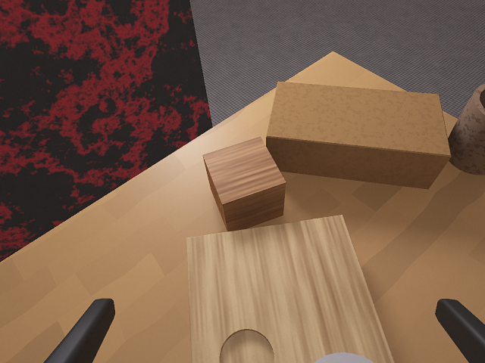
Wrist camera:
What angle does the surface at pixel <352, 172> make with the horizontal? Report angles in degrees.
About 90°.
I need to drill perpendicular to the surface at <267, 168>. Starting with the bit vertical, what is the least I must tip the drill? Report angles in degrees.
About 0°.
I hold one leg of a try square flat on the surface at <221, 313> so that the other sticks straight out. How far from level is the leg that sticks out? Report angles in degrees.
About 90°.
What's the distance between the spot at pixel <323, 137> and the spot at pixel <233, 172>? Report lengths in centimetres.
About 7.2 cm.
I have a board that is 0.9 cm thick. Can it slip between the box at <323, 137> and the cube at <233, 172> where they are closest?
No.
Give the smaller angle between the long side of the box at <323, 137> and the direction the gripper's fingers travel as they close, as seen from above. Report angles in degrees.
About 11°.
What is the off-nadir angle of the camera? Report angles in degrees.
About 35°.
